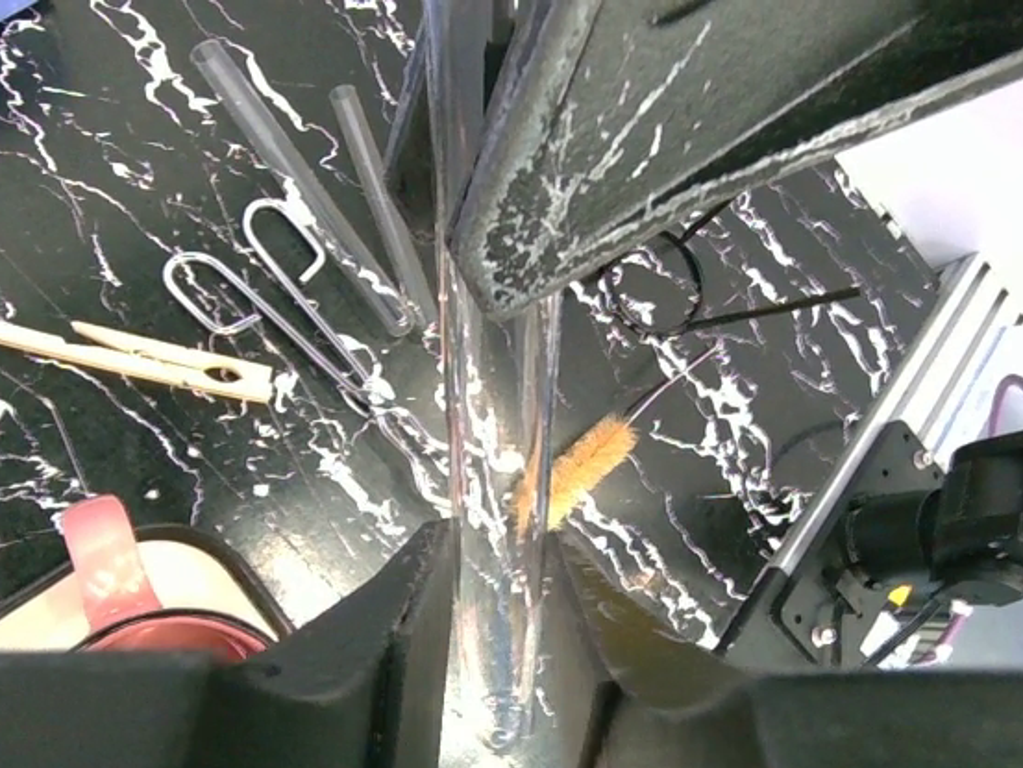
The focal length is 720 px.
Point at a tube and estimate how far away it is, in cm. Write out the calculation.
Location: (239, 97)
Endpoints: (200, 43), (407, 332)
Apparent size = √((407 - 200)² + (332 - 43)²) = 355 px
Physical size ≈ 18.0 cm
Distance = focal length × physical size / apparent size = 720 × 18.0 / 355 = 36.5 cm
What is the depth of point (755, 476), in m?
0.487
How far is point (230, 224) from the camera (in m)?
0.371
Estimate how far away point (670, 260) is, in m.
0.490
